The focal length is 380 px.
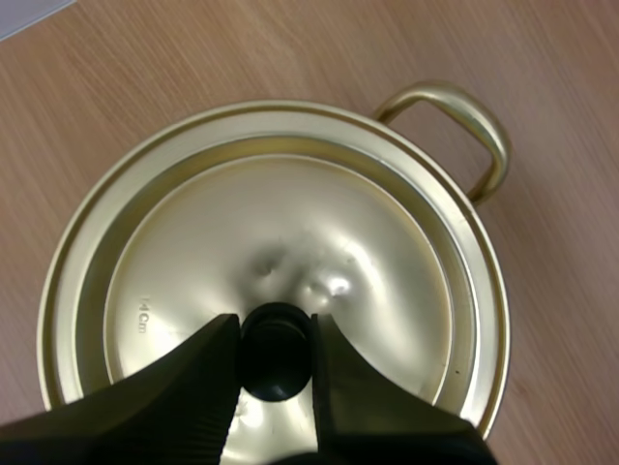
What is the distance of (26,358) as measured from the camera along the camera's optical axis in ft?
0.69

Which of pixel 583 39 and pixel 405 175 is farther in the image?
pixel 583 39

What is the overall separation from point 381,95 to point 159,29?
133 mm

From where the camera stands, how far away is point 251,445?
140 millimetres

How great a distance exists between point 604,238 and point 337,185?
180 millimetres

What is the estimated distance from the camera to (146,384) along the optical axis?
0.07 metres

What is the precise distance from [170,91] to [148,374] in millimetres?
180

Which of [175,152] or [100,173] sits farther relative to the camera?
[100,173]

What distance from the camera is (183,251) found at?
0.484ft

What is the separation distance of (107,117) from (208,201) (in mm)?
113

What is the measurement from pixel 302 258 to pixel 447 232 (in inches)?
2.23

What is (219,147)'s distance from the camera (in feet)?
0.47

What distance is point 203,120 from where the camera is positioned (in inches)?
5.60

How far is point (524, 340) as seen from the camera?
8.62 inches

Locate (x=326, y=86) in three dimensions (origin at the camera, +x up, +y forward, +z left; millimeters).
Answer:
(83, 216, -6)

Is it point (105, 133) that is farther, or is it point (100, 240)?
point (105, 133)

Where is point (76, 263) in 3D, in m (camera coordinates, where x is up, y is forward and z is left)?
(-0.012, 0.141, 0.091)

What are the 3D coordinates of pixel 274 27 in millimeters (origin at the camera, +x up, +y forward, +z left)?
(117, 215, 24)

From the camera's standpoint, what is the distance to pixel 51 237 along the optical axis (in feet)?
0.69

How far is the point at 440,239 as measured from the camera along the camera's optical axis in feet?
0.48
